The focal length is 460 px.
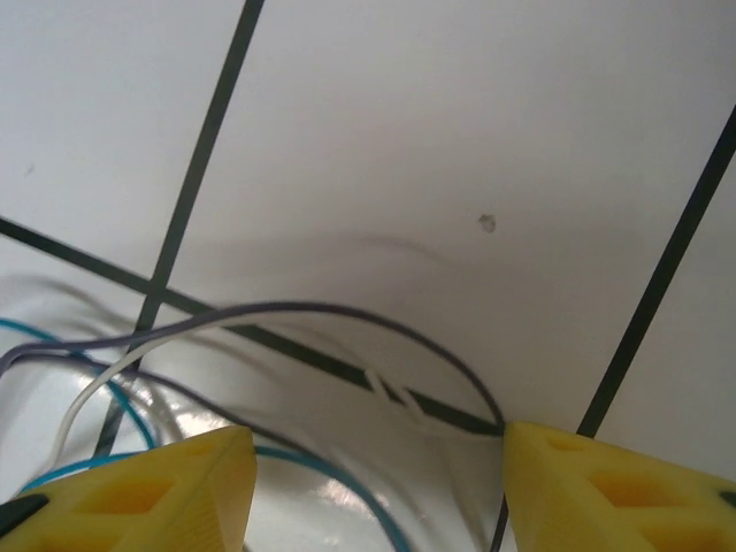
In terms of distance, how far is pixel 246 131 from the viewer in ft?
0.32

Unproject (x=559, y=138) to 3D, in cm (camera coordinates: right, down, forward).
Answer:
(3.9, -2.9, 9.1)

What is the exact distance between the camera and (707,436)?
0.10 meters

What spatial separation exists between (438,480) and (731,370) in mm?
65

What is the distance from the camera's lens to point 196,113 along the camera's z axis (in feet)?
0.32

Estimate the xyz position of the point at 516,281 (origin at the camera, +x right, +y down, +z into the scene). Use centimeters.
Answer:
(3.1, 0.0, 9.5)

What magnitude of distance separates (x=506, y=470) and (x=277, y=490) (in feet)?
0.17

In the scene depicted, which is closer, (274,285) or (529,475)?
(529,475)

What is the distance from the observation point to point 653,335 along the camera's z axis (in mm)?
94

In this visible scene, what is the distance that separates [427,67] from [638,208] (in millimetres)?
52

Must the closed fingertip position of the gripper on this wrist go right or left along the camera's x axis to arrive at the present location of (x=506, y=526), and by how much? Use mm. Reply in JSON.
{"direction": "right", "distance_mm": 29}

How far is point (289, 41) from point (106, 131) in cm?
4.5

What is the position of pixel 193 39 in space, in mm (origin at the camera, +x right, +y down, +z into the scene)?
(-37, -51, 96)

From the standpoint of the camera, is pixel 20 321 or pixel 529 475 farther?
pixel 20 321

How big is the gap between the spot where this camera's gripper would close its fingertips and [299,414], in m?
0.02

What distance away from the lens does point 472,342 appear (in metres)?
0.10

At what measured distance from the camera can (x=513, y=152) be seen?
93mm

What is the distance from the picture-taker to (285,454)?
0.10 meters

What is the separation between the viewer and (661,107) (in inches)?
3.51

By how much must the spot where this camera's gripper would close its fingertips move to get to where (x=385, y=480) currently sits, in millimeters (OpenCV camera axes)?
(2, 11, 9)

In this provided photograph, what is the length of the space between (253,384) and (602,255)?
8.0cm

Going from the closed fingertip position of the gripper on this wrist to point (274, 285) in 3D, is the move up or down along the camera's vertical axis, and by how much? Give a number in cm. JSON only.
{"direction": "up", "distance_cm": 3.3}

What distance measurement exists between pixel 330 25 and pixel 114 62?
0.158ft

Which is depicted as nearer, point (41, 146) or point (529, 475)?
point (529, 475)

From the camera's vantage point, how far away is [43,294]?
0.345ft
